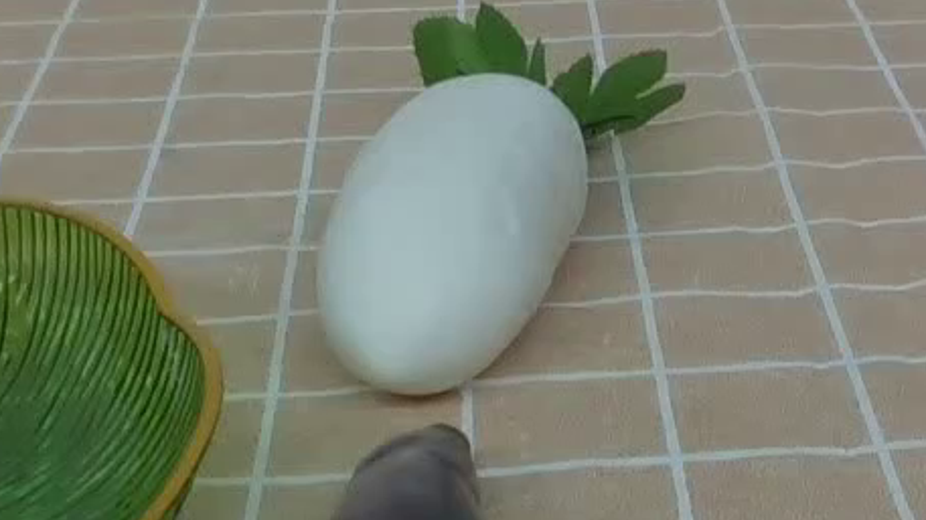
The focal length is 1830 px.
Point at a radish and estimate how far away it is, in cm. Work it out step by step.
Location: (458, 211)
Endpoints: (382, 128), (564, 252)
Apparent size = sqrt((564 - 382)^2 + (252 - 128)^2) = 220 px
Actual size ≈ 5.6 cm
Depth = focal length * actual size / apparent size = 1830 * 5.6 / 220 = 46.6 cm
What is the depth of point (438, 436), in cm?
40.9
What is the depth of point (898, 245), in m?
0.514
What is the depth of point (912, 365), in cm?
45.9
